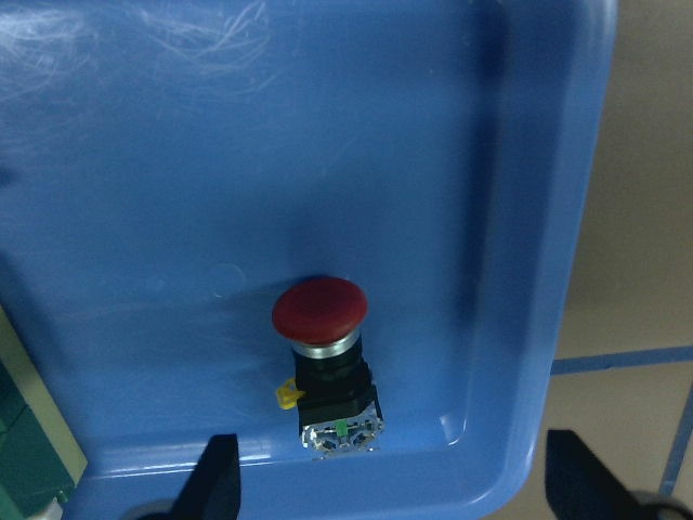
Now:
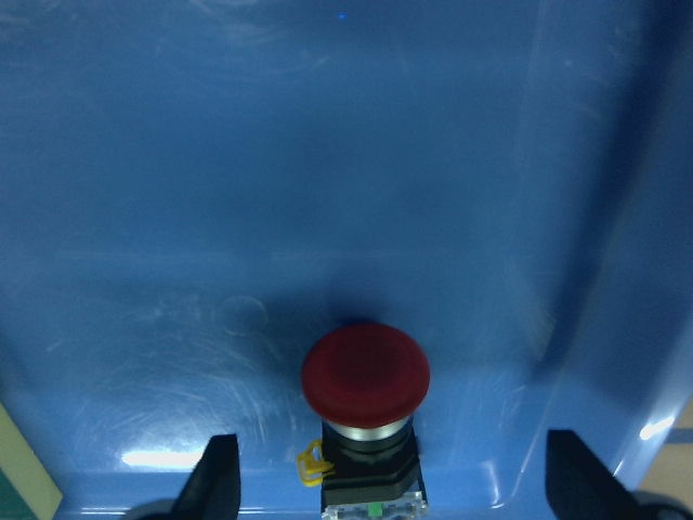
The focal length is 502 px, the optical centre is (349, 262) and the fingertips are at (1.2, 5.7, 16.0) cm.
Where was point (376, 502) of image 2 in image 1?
[341, 419]
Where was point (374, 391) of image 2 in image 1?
[326, 316]
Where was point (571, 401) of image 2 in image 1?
[486, 355]
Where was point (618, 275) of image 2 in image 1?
[500, 219]
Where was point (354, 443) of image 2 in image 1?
[316, 362]
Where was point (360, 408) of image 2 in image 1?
[316, 327]
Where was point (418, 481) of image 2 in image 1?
[374, 402]
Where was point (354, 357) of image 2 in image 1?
[311, 297]
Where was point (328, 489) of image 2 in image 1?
[302, 409]
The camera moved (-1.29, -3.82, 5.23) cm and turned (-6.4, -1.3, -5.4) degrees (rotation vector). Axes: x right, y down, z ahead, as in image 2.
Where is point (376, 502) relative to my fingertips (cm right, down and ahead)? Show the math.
Same point in image 1: (341, 419)
Lens distortion: small
Corrected for the turn = (341, 419) rotated by (6.4, 1.3, 5.4) degrees = (341, 358)
Disparity in y = 358 − 502 = -144 px
Pixels from centre = 358 − 262 = 96 px
Depth = (focal length × move down − pixels from centre × move ahead) ÷ disparity = (502 × (-3.82) − 96 × 5.23) ÷ (-144) = (-1917.64 − 502.08) ÷ (-144) = -2419.72 ÷ (-144) = 16.8 cm
Right of the camera = (x − centre x) × depth ÷ focal length = (376 − 349) × 16.8 ÷ 502 = 0.9 cm
Down from the camera = (y − centre y) × depth ÷ focal length = (502 − 262) × 16.8 ÷ 502 = 8.0 cm
Offset = (right, down, depth) − fingertips = (0.9, 8.0, 16.8) − (1.2, 5.7, 16.0) = (-0.3, 2.3, 0.8) cm
Between the fingers? no
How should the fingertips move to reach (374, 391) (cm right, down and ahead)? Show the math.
Same point in image 1: (326, 316)
Lens distortion: small
Corrected for the turn = (326, 316) rotated by (6.4, 1.3, 5.4) degrees = (335, 258)
Disparity in y = 258 − 391 = -133 px
Pixels from centre = 258 − 262 = -4 px
Depth = (focal length × move down − pixels from centre × move ahead) ÷ disparity = (502 × (-3.82) − (-4) × 5.23) ÷ (-133) = (-1917.64 − (-20.92)) ÷ (-133) = -1896.72 ÷ (-133) = 14.3 cm
Right of the camera = (x − centre x) × depth ÷ focal length = (374 − 349) × 14.3 ÷ 502 = 0.7 cm
Down from the camera = (y − centre y) × depth ÷ focal length = (391 − 262) × 14.3 ÷ 502 = 3.7 cm
Offset = (right, down, depth) − fingertips = (0.7, 3.7, 14.3) − (1.2, 5.7, 16.0) = (-0.5, -2.0, -1.7) cm
Between the fingers? no
